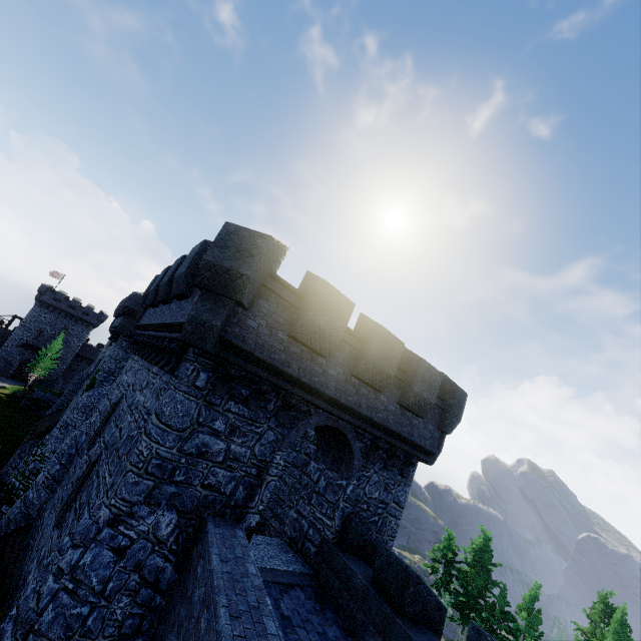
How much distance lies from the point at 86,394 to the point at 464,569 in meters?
42.6

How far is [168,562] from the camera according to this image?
7.16 m

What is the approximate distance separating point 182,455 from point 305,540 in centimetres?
578

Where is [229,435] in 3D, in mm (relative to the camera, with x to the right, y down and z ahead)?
(-2322, 2938, 8211)

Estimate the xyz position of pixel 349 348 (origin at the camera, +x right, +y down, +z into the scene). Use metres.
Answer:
(0.89, 0.86, 9.99)

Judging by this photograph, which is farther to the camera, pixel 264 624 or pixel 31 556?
pixel 31 556

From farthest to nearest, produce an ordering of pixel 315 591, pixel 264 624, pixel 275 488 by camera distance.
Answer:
pixel 275 488, pixel 315 591, pixel 264 624

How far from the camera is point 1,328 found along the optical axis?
202 ft

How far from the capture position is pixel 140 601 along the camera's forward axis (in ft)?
21.4

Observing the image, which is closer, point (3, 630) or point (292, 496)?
point (3, 630)

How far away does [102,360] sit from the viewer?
2517 centimetres

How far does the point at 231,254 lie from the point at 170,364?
3374mm

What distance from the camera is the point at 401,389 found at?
11.4 metres

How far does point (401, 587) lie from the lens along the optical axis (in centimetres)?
731

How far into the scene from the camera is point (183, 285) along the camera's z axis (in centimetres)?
932

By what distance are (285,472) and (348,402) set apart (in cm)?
768

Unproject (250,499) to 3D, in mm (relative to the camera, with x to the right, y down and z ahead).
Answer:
(-1843, 4733, 8484)

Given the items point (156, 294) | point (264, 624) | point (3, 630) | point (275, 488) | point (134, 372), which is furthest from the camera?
point (275, 488)

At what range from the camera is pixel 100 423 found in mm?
11625

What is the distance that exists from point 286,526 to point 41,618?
23.4 feet

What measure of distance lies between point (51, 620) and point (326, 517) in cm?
694

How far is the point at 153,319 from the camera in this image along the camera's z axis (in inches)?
491
